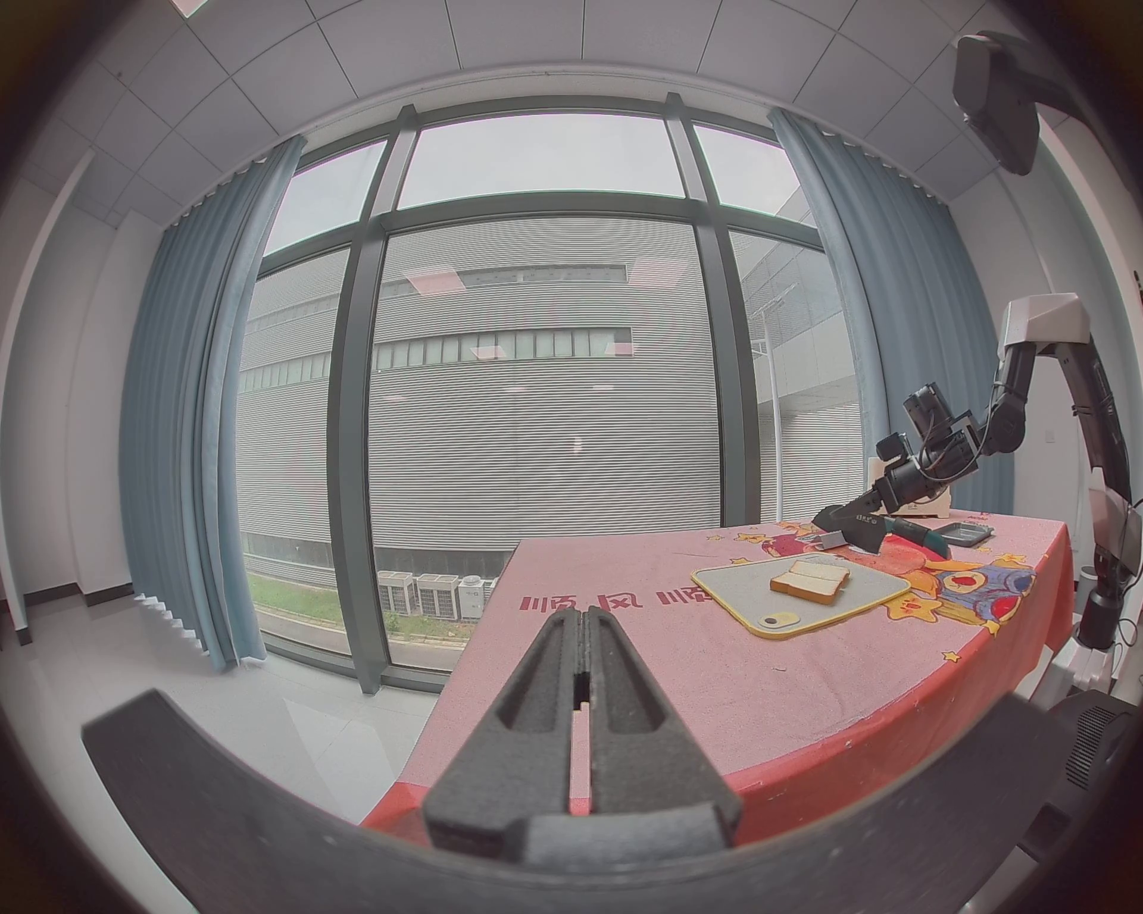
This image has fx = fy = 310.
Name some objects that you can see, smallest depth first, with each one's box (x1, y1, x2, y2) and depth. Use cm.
- bread slice: [770, 571, 841, 605]; 28.1 cm
- bread slice: [789, 560, 850, 583]; 33.2 cm

